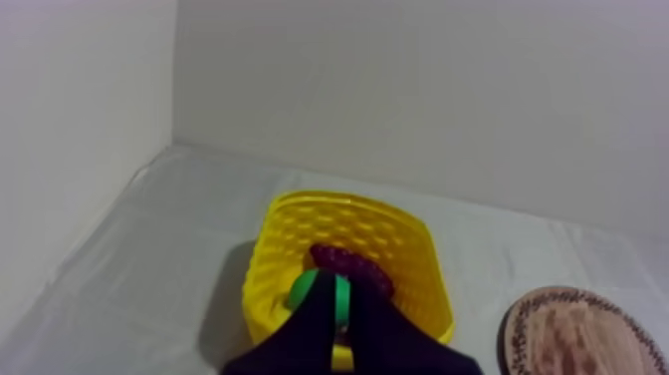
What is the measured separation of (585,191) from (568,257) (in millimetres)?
171

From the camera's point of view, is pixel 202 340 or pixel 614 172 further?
pixel 614 172

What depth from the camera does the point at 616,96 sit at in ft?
1.922

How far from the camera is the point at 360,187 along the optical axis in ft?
2.339

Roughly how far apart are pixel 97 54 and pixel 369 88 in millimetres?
440

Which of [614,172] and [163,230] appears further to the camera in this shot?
[614,172]

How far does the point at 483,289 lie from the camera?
52.2 cm

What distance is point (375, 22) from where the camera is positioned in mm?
589

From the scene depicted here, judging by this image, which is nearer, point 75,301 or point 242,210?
point 75,301

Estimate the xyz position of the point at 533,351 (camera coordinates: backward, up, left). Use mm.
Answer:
(-420, -208, -258)

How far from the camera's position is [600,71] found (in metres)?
0.570

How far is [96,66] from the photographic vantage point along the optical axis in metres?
0.425

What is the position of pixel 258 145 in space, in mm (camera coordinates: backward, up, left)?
(-717, 87, 144)

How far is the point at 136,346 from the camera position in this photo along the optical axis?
35.3 centimetres

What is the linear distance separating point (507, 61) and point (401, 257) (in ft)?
1.298

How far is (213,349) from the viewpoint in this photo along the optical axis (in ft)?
1.232

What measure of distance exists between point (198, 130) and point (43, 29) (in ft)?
1.370

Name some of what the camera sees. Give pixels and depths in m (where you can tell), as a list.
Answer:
- pear [302, 289]
- basket [398, 239]: 0.468 m
